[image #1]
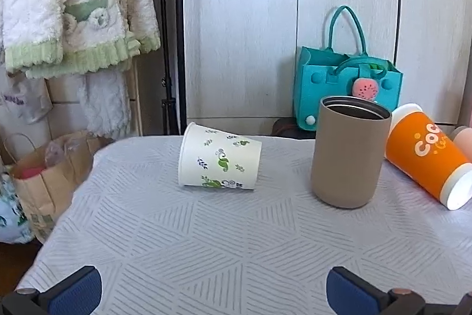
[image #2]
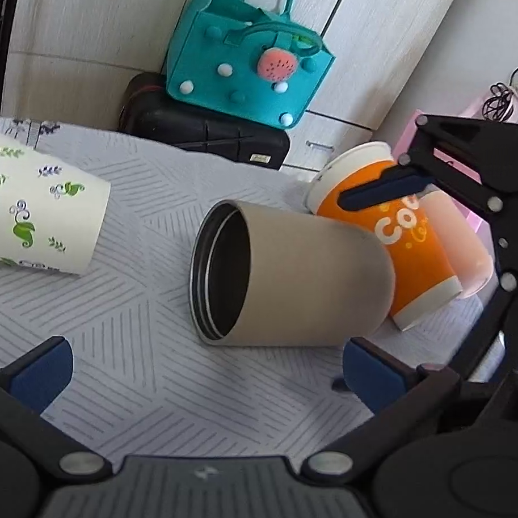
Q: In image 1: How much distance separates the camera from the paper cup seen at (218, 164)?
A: Close to 13.9 inches.
